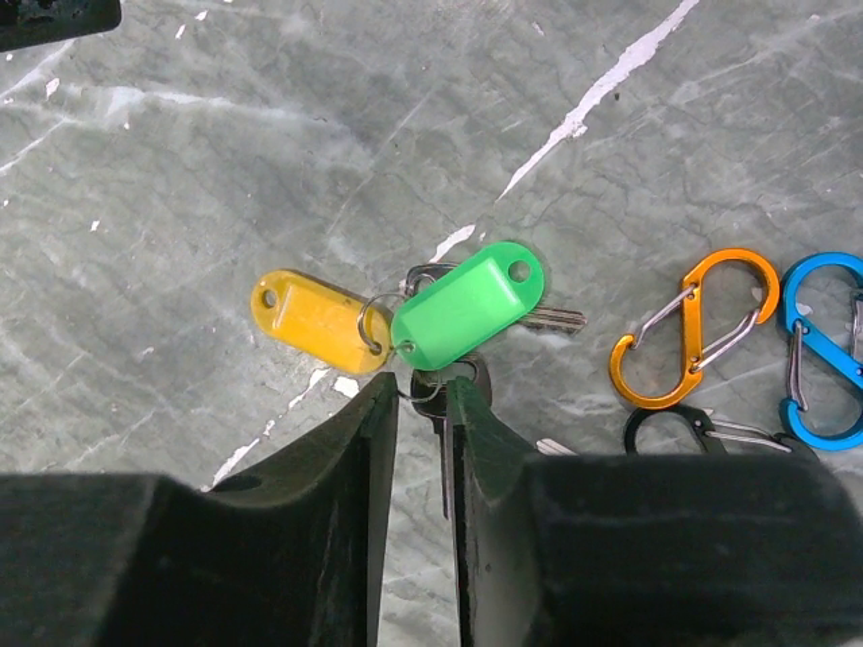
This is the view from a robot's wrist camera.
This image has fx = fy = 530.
<question>Could you work out how far sideways the hand needs to shift to line up with the orange carabiner at (696, 357)?</question>
<answer>0.071 m to the right to line up with the orange carabiner at (696, 357).</answer>
<question>Check: the silver key at (558, 320) lies to the left of the end effector? Answer yes or no.</question>
<answer>No.</answer>
<question>left or right of the jaws: the green tag at (499, 283)</question>
<answer>Right, that's it.</answer>
<question>Do you know how far the fingertips are from the yellow tag at (301, 310)?</question>
<answer>0.048 m, roughly.</answer>
<question>How far in front of the end effector tip, along its axis, is the green tag at (499, 283)?</question>
<answer>Something like 0.021 m.</answer>
<question>depth of the orange carabiner at (696, 357)</question>
<answer>Somewhere near 0.140 m.</answer>
